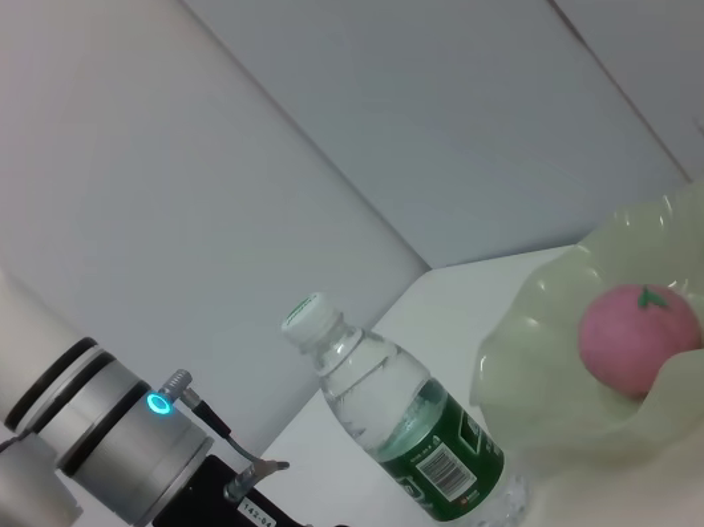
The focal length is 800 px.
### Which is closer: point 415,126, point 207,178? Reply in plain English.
Pretty sure it's point 415,126.

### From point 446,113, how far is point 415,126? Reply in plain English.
They're about 51 millimeters apart.

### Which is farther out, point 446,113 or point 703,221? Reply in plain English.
The more distant is point 446,113.

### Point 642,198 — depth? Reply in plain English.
635 millimeters, roughly.

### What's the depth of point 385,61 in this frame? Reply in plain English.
The depth is 725 millimeters.

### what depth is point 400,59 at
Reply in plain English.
The camera is 709 millimeters from point 400,59.

